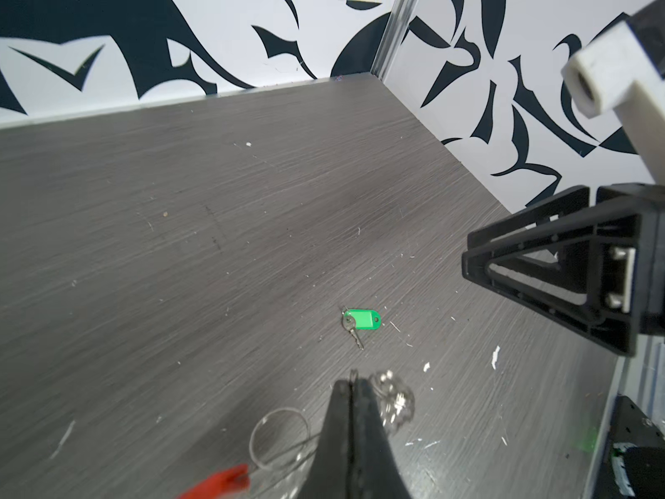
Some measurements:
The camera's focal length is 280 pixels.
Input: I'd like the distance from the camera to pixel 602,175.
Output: It's about 46.0 cm away.
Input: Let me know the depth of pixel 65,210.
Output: It's 31.7 cm away.
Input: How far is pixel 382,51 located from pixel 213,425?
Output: Looks like 75.9 cm.
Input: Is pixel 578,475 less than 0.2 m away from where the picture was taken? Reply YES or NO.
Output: NO
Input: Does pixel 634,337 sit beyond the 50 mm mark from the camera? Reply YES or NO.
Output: YES
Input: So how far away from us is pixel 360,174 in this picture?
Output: It's roughly 47.6 cm from the lens.
